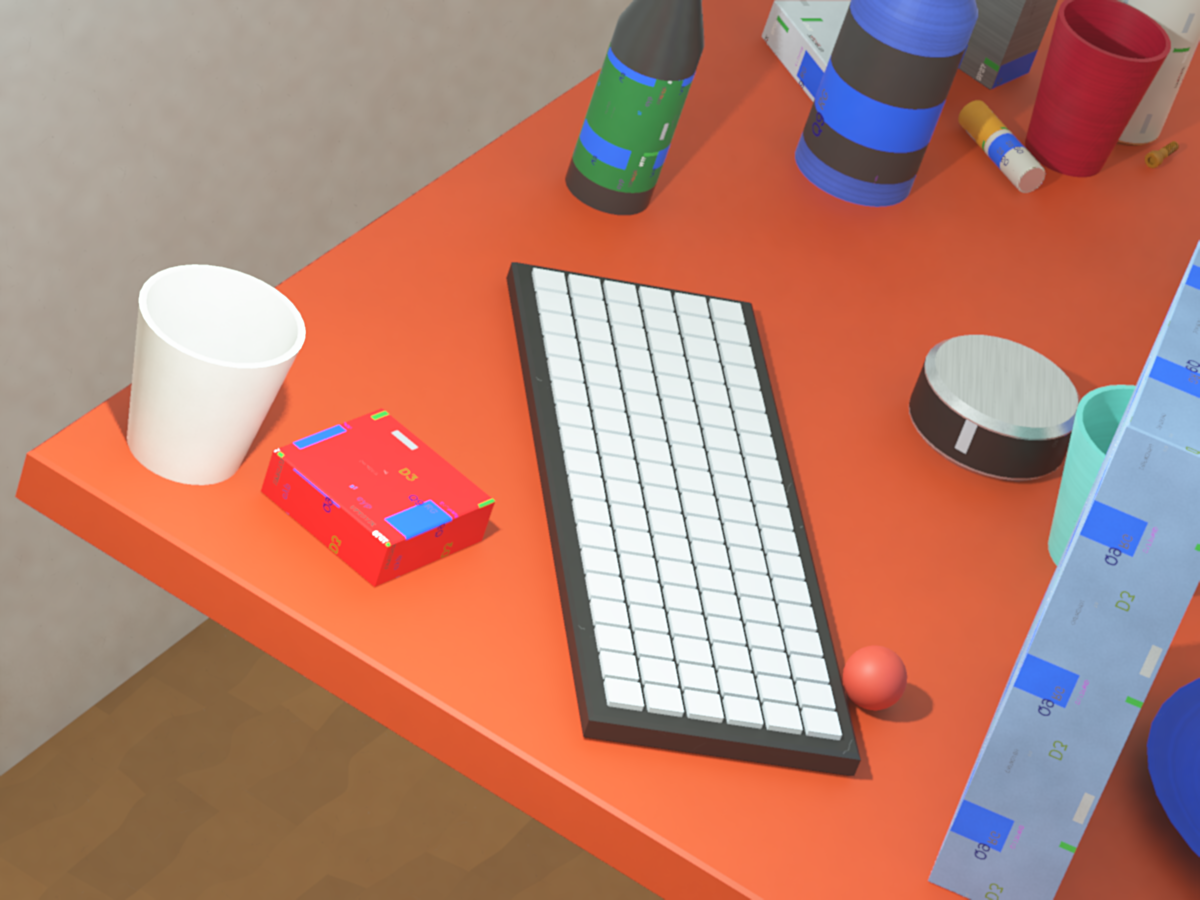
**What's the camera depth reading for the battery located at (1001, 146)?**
2.56 meters.

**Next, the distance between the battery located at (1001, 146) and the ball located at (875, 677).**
0.54 meters.

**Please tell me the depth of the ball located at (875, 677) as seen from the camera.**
2.11 meters.

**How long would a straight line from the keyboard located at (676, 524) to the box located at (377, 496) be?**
0.15 meters.

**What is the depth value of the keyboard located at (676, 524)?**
2.18 meters.

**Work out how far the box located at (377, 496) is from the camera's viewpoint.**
2.11 meters.

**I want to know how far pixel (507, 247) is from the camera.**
2.36 meters.

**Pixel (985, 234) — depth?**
2.51 meters.

